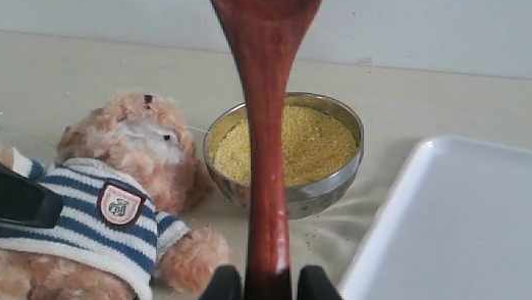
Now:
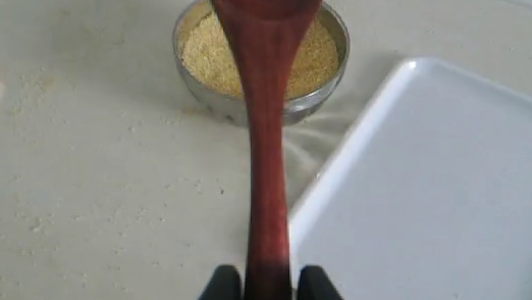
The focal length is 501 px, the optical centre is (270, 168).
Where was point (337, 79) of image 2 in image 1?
[357, 158]
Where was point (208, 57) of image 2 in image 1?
[237, 162]
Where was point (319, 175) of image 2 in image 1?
[357, 254]
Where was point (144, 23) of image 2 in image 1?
hidden
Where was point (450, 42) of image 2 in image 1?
[464, 120]
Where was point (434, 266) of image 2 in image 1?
out of view
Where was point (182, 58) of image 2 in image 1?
[214, 166]
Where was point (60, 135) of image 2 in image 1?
hidden
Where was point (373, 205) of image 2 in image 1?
[417, 276]
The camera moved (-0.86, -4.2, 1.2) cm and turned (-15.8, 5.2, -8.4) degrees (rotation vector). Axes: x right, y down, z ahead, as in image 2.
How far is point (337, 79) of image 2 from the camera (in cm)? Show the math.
In image 1: (357, 158)
Lens distortion: small
Corrected for the turn = (357, 158) rotated by (15.8, -5.2, 8.4) degrees = (324, 27)
Parallax in y = 27 - 79 = -52 px
Pixels from centre = 27 - 168 = -141 px
Depth = (focal length × move down - pixels from centre × move ahead) / parallax = (501 × (-4.2) - (-141) × 1.2) / (-52) = (-2104.2 - (-169.2)) / (-52) = -1935 / (-52) = 37.2 cm
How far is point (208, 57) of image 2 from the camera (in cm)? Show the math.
In image 1: (237, 162)
Lens distortion: small
Corrected for the turn = (237, 162) rotated by (15.8, -5.2, 8.4) degrees = (200, 11)
Parallax in y = 11 - 57 = -46 px
Pixels from centre = 11 - 168 = -157 px
Depth = (focal length × move down - pixels from centre × move ahead) / parallax = (501 × (-4.2) - (-157) × 1.2) / (-46) = (-2104.2 - (-188.4)) / (-46) = -1915.8 / (-46) = 41.6 cm
